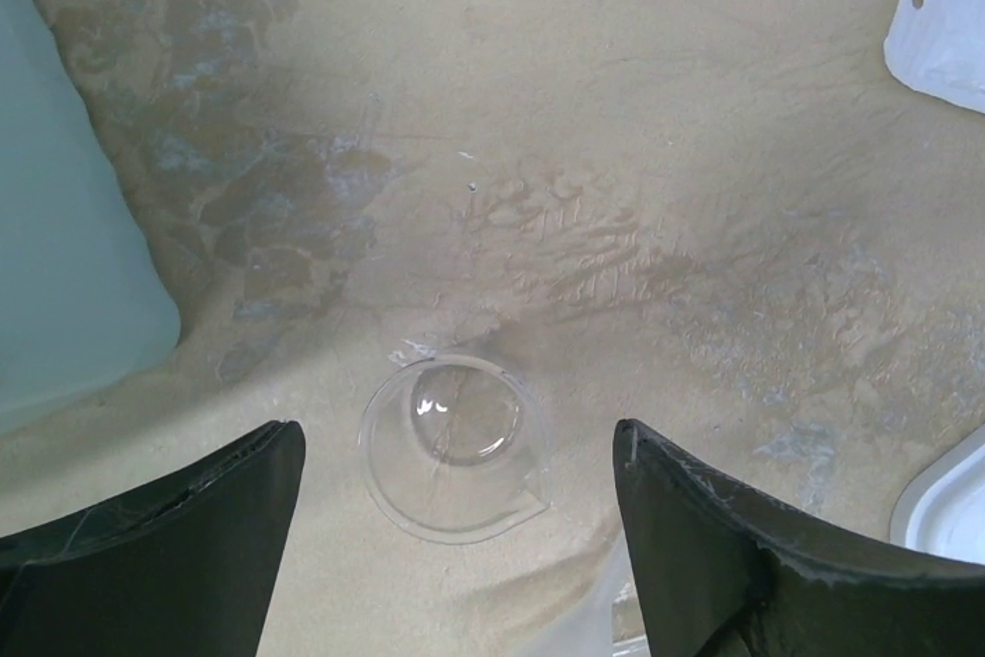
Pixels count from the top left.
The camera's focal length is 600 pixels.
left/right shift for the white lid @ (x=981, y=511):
199mm to the right
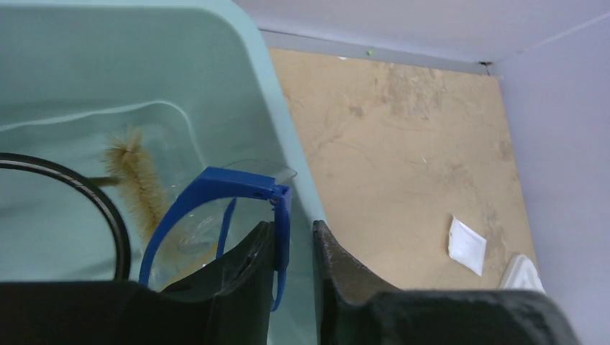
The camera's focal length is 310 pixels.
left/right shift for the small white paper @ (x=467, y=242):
249mm to the right
